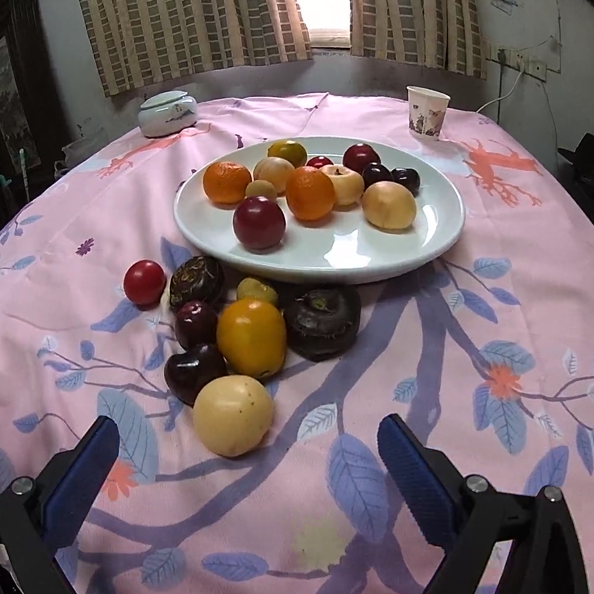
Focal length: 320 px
Input: Subtracting the camera distance of the paper cup from that of the yellow-orange fruit at pixel (x=251, y=336), is the result positive or negative?
Output: negative
Input: If the wrist camera were rolled a half turn about its viewing axis before the shot, which side of the red tomato at pixel (x=144, y=282) would the paper cup appear on, right or left?
Output: left
Input: Switching this landscape shot to portrait by rotating it 90 degrees to the left, is the paper cup above or below the pale yellow fruit at pixel (x=233, y=415)?
Output: above
Input: From the camera's view, a person staring at the lidded ceramic jar hears 'look at the dark red plum'. Which way do they turn, right or left?
Output: right
Input: Rotate this image 180 degrees: would the lidded ceramic jar then appear higher than the dark red plum?
Output: no
